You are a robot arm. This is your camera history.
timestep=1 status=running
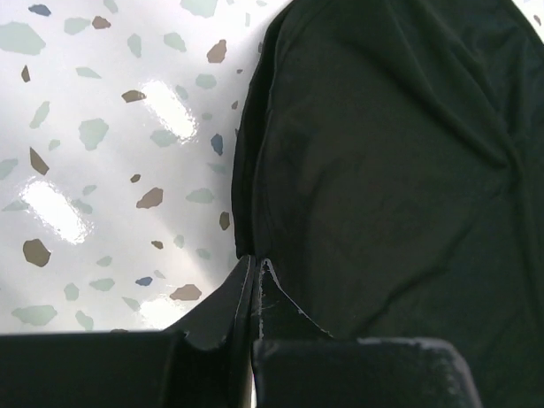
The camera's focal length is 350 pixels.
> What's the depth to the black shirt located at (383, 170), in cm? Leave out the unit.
30.5
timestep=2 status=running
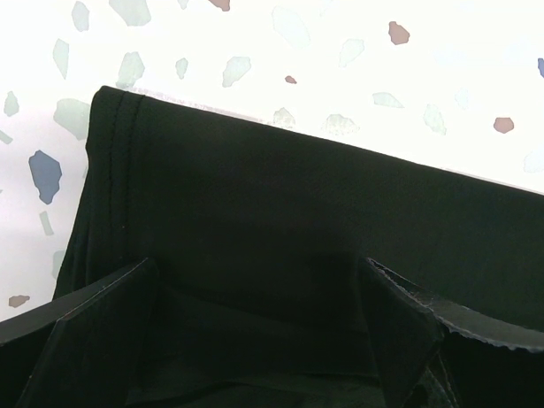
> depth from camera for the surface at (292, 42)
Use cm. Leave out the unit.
14.8
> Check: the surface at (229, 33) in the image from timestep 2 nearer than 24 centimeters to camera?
yes
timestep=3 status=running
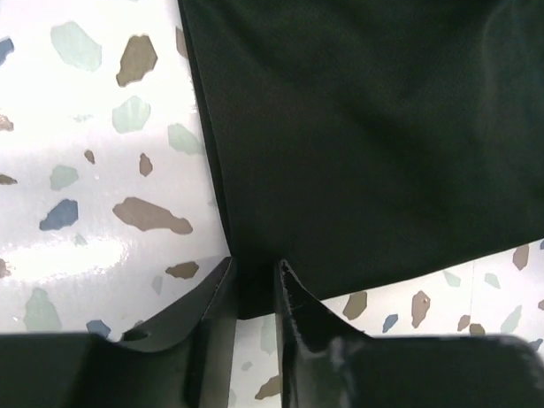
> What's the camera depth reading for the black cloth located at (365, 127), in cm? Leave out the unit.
15.3
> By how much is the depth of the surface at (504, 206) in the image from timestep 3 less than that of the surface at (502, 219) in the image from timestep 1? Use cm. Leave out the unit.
17.5
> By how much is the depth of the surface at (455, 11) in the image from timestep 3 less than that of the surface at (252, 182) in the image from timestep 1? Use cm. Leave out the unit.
11.8
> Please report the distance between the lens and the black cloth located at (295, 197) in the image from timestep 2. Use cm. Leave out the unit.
16.0
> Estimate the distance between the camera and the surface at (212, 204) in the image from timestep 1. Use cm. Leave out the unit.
25.9
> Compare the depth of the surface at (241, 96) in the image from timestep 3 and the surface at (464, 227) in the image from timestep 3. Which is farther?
surface at (464, 227) in the image from timestep 3
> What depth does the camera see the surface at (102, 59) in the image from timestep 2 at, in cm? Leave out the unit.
14.1
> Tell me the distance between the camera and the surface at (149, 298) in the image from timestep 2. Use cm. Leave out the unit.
13.9
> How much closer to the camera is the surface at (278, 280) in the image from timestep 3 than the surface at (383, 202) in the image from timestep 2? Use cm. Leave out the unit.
4.8
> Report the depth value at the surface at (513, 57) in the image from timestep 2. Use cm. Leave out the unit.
15.7
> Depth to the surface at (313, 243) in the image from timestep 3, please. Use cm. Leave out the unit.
15.5
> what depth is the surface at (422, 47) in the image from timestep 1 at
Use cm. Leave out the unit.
31.3
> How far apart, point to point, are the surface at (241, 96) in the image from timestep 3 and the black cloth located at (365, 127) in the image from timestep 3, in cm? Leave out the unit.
5.6
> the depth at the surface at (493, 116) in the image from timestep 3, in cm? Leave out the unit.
16.7
